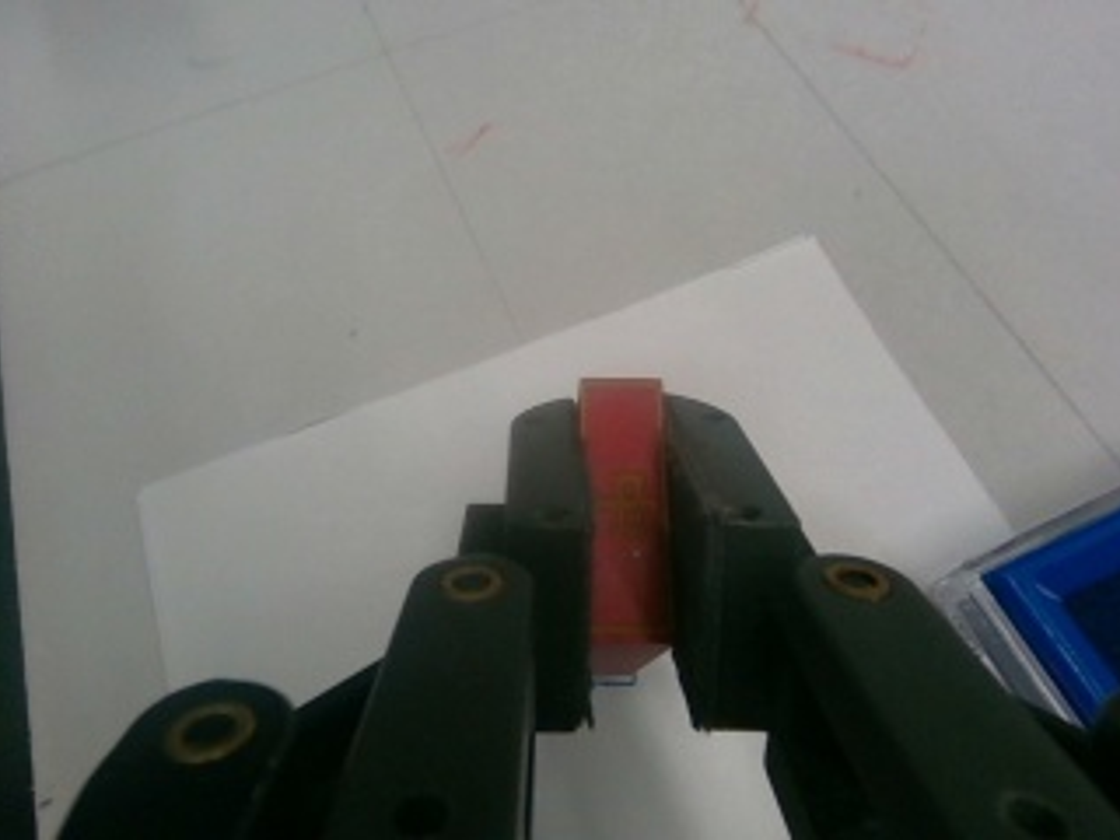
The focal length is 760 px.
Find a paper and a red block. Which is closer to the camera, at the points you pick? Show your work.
Paper: at (295, 533), depth ≈ 14.4 cm
Red block: at (617, 404), depth ≈ 10.5 cm
Depths: 10.5 < 14.4
Closer: red block
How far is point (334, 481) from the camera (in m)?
0.148
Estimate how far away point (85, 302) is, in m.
0.171
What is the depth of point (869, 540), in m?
0.136
